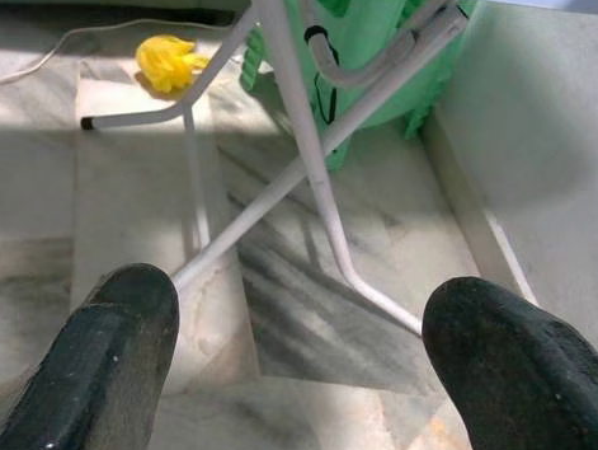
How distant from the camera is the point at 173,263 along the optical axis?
2.974ft

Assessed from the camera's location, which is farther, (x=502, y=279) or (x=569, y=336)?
(x=502, y=279)

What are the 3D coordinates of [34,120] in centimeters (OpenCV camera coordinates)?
(-54.3, -21.6, 103.3)

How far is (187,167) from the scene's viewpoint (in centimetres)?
104.5

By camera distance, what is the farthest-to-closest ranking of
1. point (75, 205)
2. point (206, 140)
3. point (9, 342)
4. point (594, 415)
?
point (206, 140) → point (75, 205) → point (9, 342) → point (594, 415)

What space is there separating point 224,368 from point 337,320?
0.735ft

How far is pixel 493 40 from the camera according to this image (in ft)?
3.43

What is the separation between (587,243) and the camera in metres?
0.86

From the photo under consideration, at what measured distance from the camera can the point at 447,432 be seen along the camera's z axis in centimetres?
85.6

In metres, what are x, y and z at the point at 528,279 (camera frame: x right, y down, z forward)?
(0.424, 0.101, 0.972)

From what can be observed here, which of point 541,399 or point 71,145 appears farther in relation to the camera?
point 71,145

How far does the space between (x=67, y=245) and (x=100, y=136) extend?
27.3 centimetres

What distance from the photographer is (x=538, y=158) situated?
3.099ft

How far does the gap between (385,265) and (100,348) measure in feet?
3.24

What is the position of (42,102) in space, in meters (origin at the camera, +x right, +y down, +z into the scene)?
(-0.543, -0.260, 1.067)

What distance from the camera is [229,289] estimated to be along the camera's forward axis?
0.91 m

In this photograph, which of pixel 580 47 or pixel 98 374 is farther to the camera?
pixel 580 47

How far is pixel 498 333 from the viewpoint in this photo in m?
0.08

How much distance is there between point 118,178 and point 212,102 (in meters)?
0.32

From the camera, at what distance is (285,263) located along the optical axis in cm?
97.3

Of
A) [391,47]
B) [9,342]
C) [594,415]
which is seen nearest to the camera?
[594,415]

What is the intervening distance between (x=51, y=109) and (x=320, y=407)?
808mm

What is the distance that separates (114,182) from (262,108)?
15.81 inches
